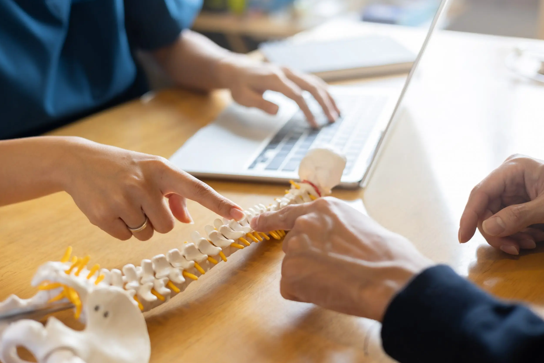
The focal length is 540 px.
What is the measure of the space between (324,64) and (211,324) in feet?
3.00

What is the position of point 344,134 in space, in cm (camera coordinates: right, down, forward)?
(13, -9, 101)

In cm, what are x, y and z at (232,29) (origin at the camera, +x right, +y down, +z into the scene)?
(-17, -68, 241)

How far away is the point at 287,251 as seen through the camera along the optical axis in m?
0.60

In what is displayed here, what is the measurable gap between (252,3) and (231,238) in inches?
78.3

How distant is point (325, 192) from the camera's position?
77 cm

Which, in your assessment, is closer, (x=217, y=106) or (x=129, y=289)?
(x=129, y=289)

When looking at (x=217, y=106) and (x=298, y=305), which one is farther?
(x=217, y=106)

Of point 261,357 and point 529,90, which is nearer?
point 261,357

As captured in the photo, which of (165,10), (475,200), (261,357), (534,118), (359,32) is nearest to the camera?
(261,357)

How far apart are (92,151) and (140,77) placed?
2.63 ft

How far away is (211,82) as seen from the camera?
4.08ft

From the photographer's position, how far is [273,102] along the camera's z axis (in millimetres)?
1118

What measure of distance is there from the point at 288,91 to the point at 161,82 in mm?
1441

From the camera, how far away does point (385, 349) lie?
1.63 feet

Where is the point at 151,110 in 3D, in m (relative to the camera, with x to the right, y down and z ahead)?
(-0.27, -0.16, 1.20)

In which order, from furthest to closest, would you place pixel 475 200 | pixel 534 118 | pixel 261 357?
1. pixel 534 118
2. pixel 475 200
3. pixel 261 357

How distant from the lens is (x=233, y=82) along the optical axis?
1.17m

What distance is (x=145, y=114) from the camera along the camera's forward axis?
46.2 inches

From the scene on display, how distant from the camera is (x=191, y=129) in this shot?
1095 mm

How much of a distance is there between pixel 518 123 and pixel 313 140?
40 centimetres

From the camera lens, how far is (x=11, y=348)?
461mm

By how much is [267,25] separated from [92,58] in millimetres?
1262
